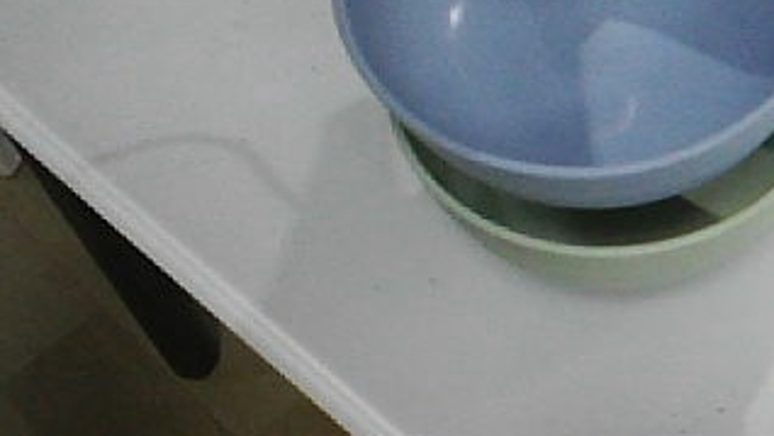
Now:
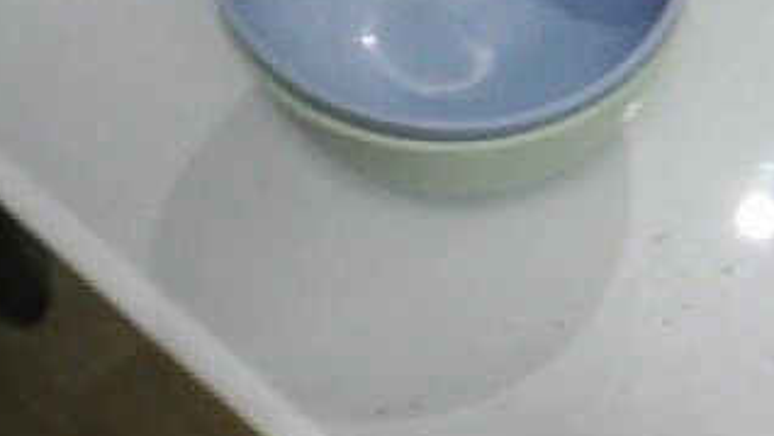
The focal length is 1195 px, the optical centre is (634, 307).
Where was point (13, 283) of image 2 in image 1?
[189, 337]
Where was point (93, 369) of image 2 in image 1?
[262, 416]
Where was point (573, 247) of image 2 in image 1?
[731, 332]
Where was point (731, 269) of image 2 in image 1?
out of view
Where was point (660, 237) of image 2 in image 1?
out of view
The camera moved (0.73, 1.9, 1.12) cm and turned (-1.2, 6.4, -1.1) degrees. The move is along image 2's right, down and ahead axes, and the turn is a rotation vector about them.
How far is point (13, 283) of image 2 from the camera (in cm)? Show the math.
Match in image 1: (189, 337)
Lens distortion: small
Without the rotation = (189, 337) rotated by (1.2, -6.4, 1.1) degrees = (30, 303)
Parallax in y = 303 − 283 = 20 px
Pixels from centre = 303 − 307 = -4 px
Depth = (focal length × move down − pixels from centre × move ahead) / parallax = (1195 × 1.9 − (-4) × 1.12) / 20 = (2270.5 − (-4.48)) / 20 = 2274.98 / 20 = 113.7 cm
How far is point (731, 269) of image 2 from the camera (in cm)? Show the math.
Match in image 1: out of view, so can't triangulate
Estimated depth ≈ 36.8 cm
